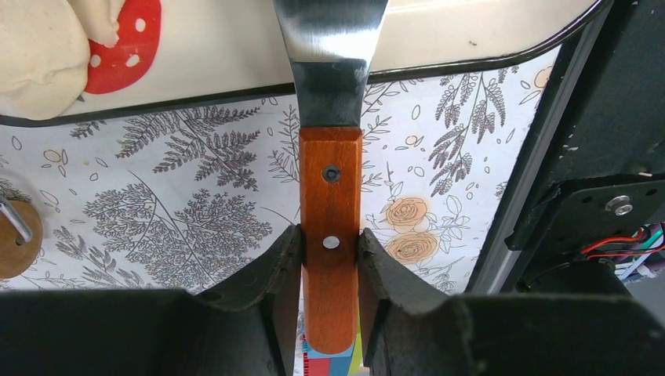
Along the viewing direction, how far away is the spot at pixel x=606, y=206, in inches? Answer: It's 8.7 in away.
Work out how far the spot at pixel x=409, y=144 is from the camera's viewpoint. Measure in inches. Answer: The depth is 7.0 in.
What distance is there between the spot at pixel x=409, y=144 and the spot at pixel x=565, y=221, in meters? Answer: It comes to 0.137 m.
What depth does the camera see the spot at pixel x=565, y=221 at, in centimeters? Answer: Roughly 22.8 cm from the viewpoint.
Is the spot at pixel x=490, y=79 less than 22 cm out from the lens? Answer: Yes.
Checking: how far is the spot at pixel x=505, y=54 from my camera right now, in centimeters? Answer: About 12.9 cm from the camera.
